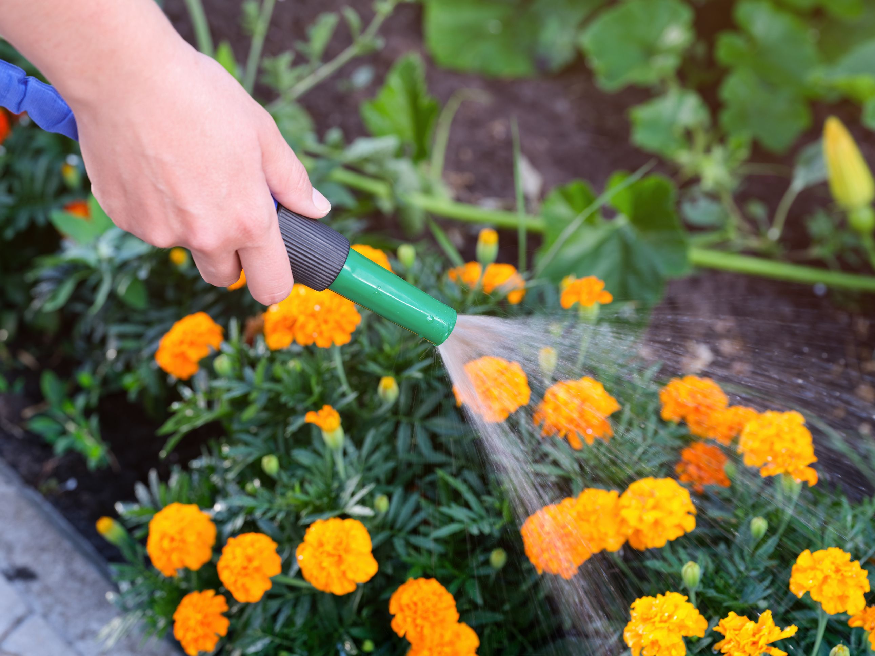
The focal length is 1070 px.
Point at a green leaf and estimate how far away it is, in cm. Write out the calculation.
Position in the image: (403, 107)
Opposite edges: (401, 58), (414, 158)
Size in the image = sqrt((414 - 401)**2 + (158 - 58)**2) = 101 px
Actual size ~ 8.8 cm
Depth = focal length * actual size / size in the image = 1070 * 8.8 / 101 = 93.2 cm
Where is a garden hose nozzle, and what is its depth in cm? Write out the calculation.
Position in the image: (360, 277)
Opposite edges: (279, 228), (449, 333)
Size in the image = sqrt((449 - 279)**2 + (333 - 228)**2) = 200 px
Actual size ~ 9.7 cm
Depth = focal length * actual size / size in the image = 1070 * 9.7 / 200 = 51.9 cm
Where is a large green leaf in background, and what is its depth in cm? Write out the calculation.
Position in the image: (617, 240)
Opposite edges: (545, 231), (685, 245)
Size in the image = sqrt((685 - 545)**2 + (245 - 231)**2) = 141 px
Actual size ~ 11.4 cm
Depth = focal length * actual size / size in the image = 1070 * 11.4 / 141 = 86.5 cm
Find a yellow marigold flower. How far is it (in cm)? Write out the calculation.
Position in the image: (311, 319)
Opposite edges: (264, 324), (360, 315)
Size in the image = sqrt((360 - 264)**2 + (324 - 315)**2) = 96 px
Actual size ~ 5.3 cm
Depth = focal length * actual size / size in the image = 1070 * 5.3 / 96 = 59.1 cm
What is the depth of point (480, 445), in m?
0.612
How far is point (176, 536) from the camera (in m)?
0.569
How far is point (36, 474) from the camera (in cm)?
77.9
